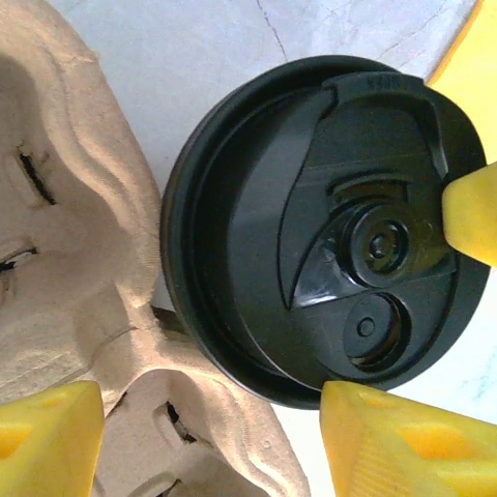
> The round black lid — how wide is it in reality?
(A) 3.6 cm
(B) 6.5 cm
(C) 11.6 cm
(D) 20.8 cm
(B)
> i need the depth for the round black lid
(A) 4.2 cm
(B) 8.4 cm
(B)
